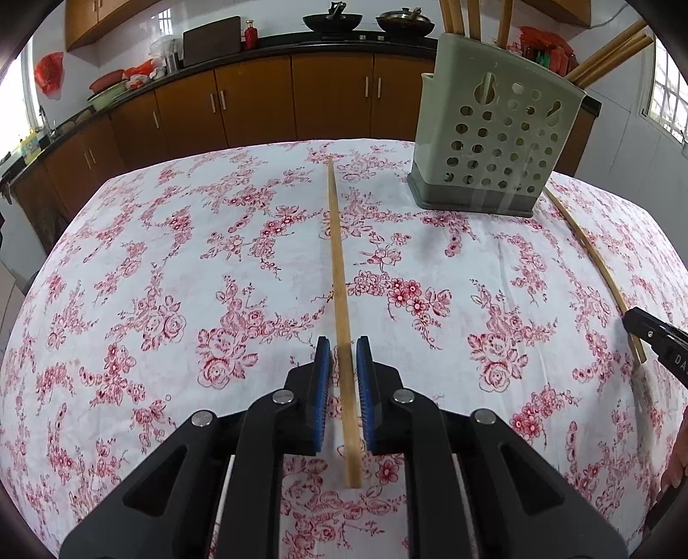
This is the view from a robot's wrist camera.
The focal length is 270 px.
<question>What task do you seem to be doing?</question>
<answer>Picking up chopsticks and putting them in a holder</answer>
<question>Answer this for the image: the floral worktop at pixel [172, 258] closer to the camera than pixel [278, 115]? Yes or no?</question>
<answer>Yes.</answer>
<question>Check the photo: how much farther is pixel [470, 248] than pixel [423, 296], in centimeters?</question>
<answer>2.7 centimetres.</answer>
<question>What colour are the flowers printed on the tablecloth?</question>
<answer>The flowers on the tablecloth are pinkish red.</answer>
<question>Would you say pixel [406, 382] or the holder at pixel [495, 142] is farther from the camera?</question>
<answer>The holder at pixel [495, 142].</answer>
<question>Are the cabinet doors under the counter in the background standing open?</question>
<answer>No, the cabinet doors are closed.</answer>
